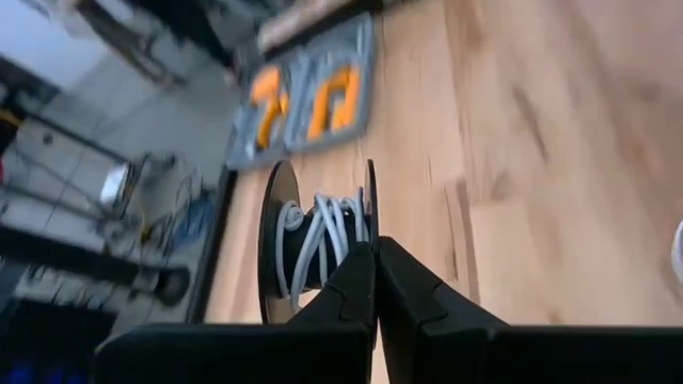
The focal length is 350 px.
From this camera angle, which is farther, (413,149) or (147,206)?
(147,206)

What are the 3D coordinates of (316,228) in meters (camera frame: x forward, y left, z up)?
(0.127, 0.010, -0.012)

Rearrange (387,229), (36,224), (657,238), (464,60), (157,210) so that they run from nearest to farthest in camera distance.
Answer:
(657,238), (387,229), (464,60), (157,210), (36,224)

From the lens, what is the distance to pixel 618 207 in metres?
0.249

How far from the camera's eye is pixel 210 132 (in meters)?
2.461

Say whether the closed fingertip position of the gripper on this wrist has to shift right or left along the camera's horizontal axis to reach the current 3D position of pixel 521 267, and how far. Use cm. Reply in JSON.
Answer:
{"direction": "right", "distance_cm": 12.8}

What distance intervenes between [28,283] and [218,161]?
1225 mm

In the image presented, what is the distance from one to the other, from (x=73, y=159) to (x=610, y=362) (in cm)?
350.0

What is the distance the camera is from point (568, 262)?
25.2 cm

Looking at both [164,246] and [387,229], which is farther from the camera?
[164,246]

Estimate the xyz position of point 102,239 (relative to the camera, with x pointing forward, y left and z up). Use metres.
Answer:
(2.688, 1.894, -0.348)

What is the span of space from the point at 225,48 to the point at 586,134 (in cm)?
266.4

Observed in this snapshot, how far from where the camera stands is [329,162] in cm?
45.6

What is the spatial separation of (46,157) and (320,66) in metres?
2.987

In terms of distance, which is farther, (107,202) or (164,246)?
(107,202)

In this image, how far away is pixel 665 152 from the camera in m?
0.247

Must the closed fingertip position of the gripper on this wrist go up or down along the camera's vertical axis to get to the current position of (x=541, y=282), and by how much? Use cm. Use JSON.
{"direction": "down", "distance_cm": 4.6}

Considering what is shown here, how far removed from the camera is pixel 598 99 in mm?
290

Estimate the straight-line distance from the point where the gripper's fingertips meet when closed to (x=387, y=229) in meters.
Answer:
0.250

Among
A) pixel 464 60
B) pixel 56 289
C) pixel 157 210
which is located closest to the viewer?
pixel 464 60

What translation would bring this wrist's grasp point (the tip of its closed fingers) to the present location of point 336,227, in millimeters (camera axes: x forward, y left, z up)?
(16, 13, 7)

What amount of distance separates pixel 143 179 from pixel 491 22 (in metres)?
2.897

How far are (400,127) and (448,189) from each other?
10.9 centimetres

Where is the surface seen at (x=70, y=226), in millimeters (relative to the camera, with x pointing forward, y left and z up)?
(2753, 2202, -254)

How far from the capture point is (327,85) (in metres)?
0.489

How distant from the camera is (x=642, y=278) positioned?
0.224 m

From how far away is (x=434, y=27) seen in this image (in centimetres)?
44.8
